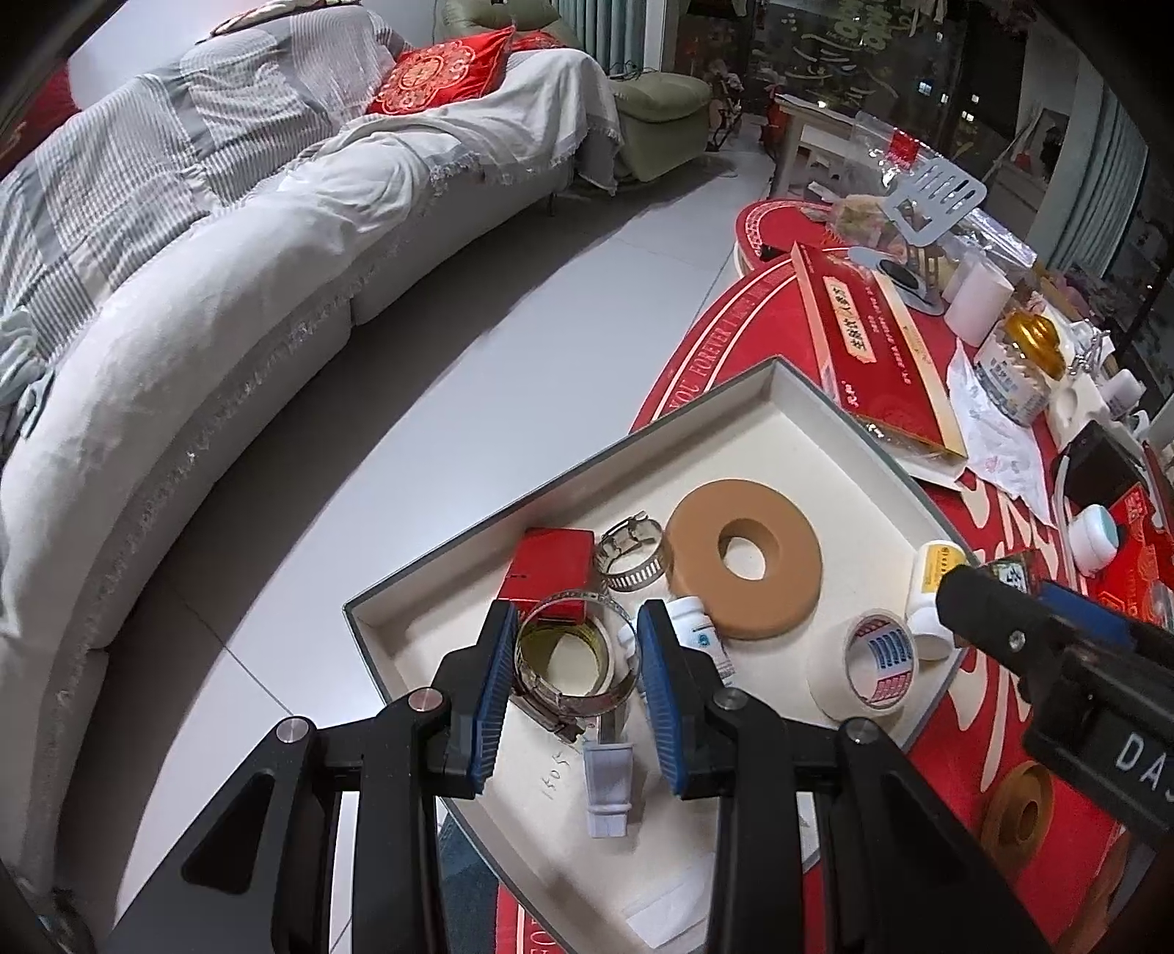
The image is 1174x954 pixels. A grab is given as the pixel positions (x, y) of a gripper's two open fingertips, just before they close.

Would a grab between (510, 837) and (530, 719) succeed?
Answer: No

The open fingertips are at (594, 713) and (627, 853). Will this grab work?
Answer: Yes

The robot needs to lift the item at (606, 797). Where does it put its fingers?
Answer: [[558, 788], [651, 784]]

